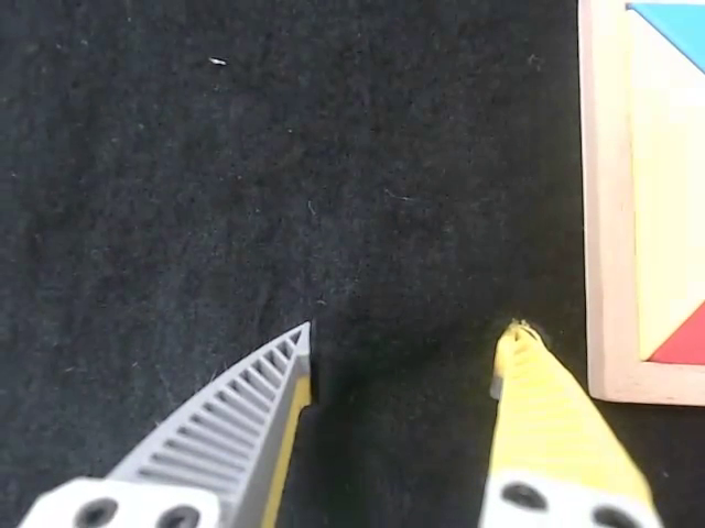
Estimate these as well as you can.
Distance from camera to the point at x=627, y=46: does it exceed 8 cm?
Yep.
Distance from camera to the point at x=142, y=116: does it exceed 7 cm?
Yep.
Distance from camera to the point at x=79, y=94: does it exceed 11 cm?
Yep.
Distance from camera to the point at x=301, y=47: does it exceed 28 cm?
Nope.
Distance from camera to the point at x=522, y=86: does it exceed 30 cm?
Nope.
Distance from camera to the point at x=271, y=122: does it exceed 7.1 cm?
Yep.
